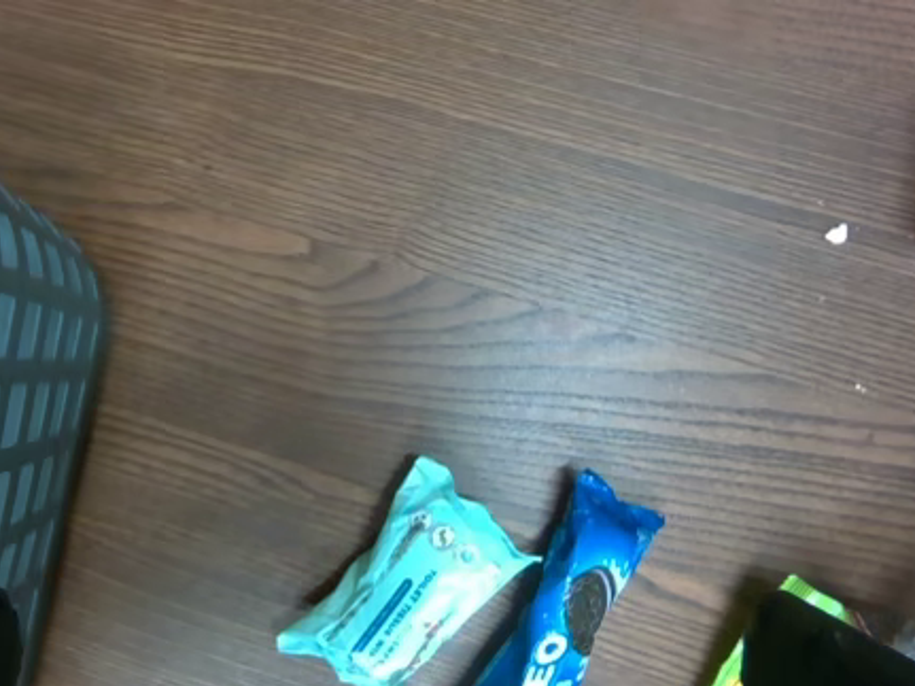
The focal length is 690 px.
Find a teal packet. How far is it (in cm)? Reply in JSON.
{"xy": [442, 561], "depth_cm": 35.7}
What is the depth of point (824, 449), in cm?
38.2
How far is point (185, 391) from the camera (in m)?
0.395
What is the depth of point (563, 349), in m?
0.387
